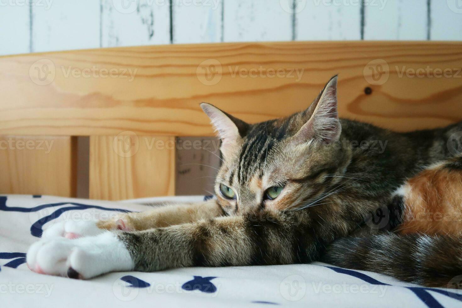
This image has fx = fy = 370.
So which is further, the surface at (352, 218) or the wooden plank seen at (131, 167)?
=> The wooden plank seen at (131, 167)
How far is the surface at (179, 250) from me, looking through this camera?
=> Approx. 21.4 cm
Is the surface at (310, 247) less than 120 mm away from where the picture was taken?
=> No
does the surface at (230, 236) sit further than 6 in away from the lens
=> Yes
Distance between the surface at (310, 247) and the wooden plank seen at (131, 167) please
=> Approx. 23.2 cm
